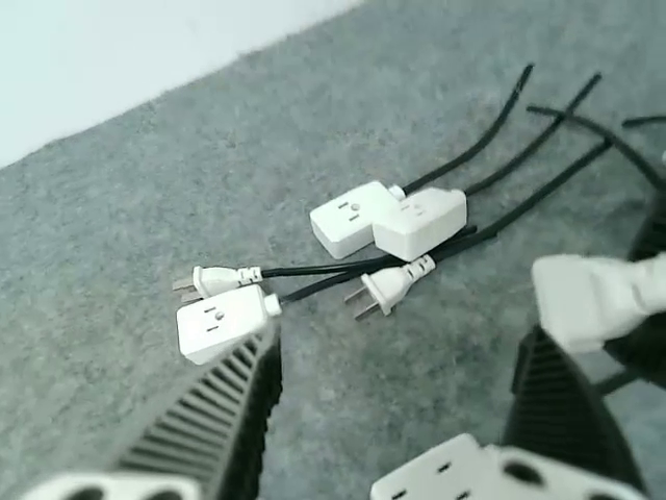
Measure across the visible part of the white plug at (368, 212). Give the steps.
Real size ≈ 5.7 cm
Endpoints: (317, 239), (404, 194)
Apparent size = √((404 - 317)² + (239 - 194)²) = 98 px
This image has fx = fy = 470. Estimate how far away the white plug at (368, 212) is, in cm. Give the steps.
Depth = focal length · real size / apparent size = 470 · 5.7 / 98 = 27.3 cm
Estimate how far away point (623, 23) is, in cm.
33.2
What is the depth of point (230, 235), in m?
0.30
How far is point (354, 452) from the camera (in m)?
0.22
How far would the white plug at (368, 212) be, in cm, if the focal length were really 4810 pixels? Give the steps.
Depth = focal length · real size / apparent size = 4810 · 5.7 / 98 = 279.8 cm
